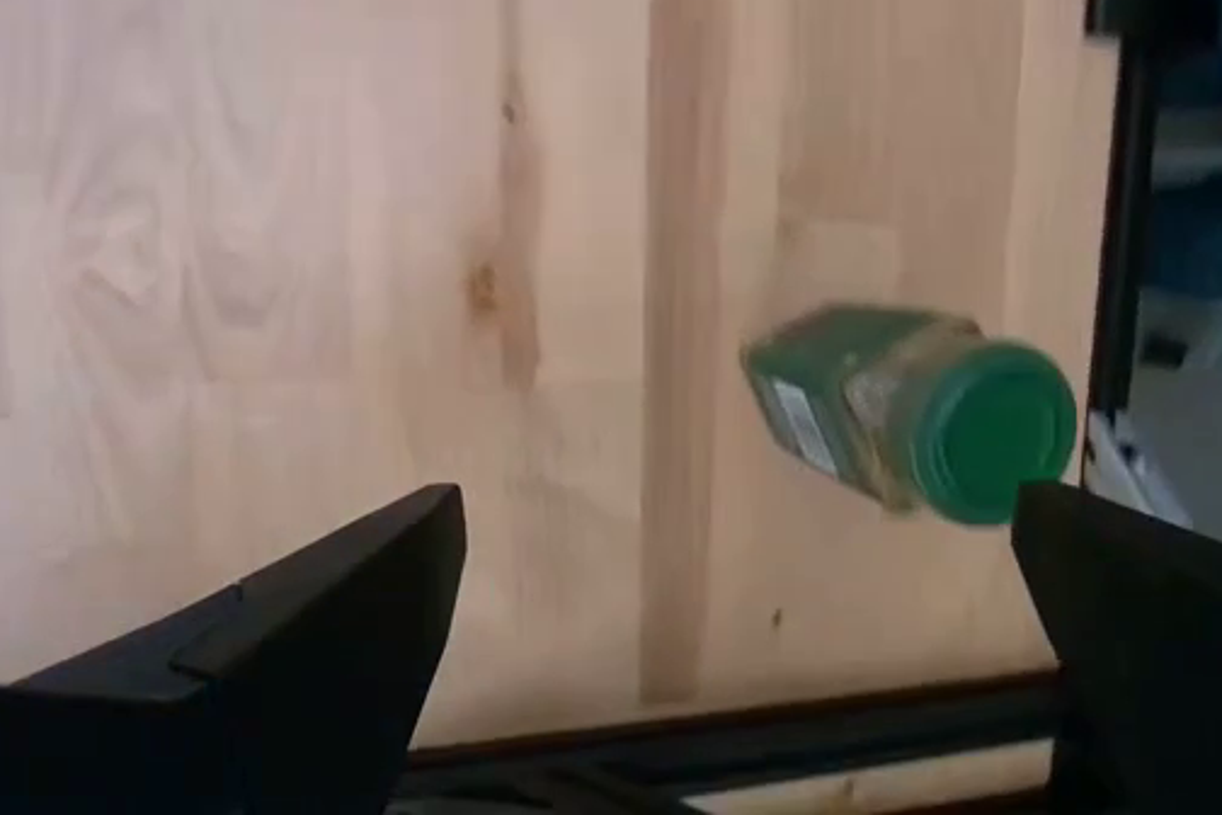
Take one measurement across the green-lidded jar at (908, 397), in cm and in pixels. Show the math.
Physical size ≈ 5.4 cm
Endpoints: (889, 507), (924, 311)
Size in the image = √((924 − 889)² + (507 − 311)²) = 199 px
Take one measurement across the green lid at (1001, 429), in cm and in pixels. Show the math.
Physical size ≈ 4.3 cm
Endpoints: (910, 475), (1070, 395)
Size in the image = √((1070 − 910)² + (475 − 395)²) = 179 px
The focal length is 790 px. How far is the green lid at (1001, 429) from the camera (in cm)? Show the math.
Distance = focal length × physical size ÷ size in the image = 790 × 4.3 ÷ 179 = 19.0 cm
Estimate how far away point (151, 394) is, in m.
0.231
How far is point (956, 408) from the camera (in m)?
0.176
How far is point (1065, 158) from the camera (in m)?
0.298
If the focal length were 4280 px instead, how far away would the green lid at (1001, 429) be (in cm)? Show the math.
Distance = focal length × physical size ÷ size in the image = 4280 × 4.3 ÷ 179 = 102.8 cm
